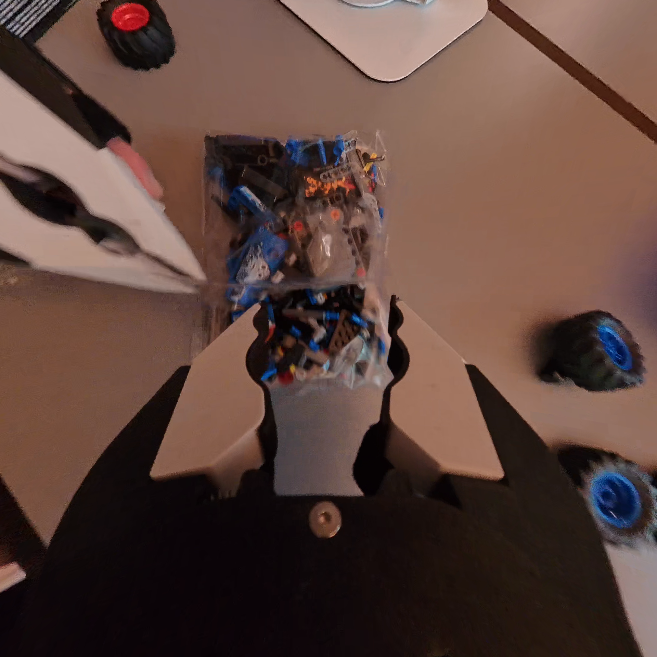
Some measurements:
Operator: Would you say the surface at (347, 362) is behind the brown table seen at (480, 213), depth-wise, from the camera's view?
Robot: No
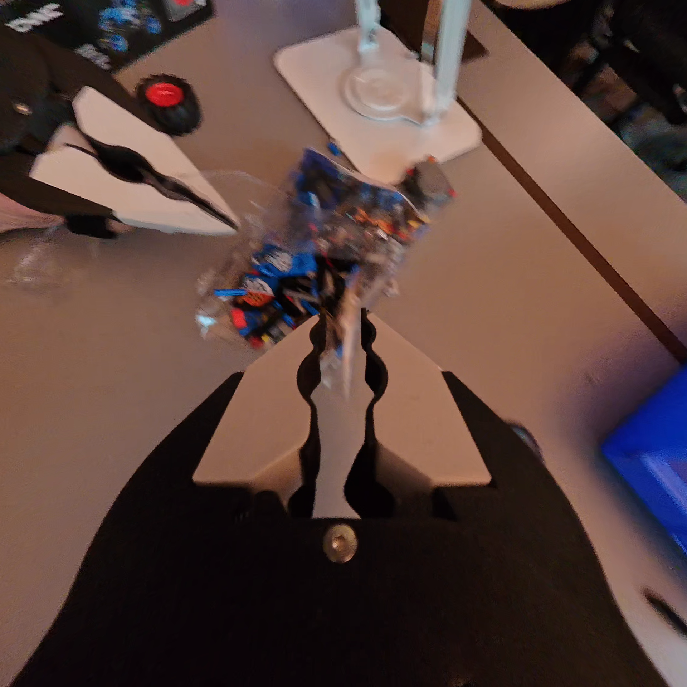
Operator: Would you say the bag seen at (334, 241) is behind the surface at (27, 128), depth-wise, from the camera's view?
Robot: Yes
